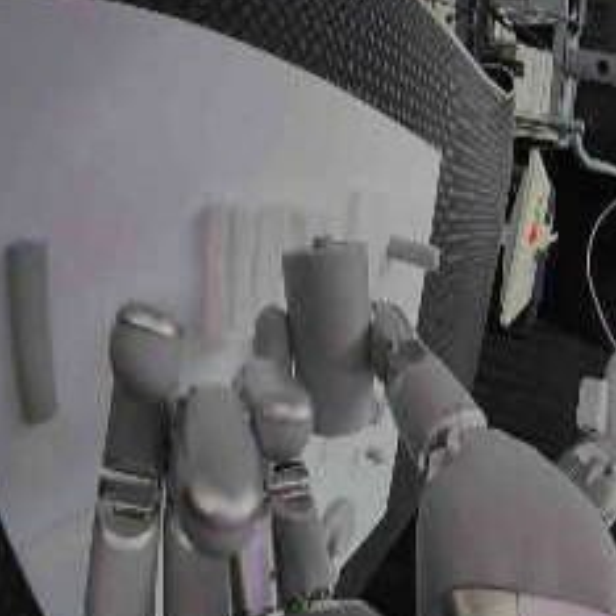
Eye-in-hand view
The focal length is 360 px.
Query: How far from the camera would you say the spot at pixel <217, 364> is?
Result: ~17.6 centimeters
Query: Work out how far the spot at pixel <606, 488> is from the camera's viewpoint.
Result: ~26.5 centimeters
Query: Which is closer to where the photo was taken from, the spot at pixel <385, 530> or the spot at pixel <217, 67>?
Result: the spot at pixel <217, 67>
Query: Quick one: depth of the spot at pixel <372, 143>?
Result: ~24.4 centimeters
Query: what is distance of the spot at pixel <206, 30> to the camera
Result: ~13.9 centimeters
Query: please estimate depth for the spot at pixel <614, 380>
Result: ~29.3 centimeters
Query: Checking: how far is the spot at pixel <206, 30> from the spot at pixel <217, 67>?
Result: ~1.4 centimeters
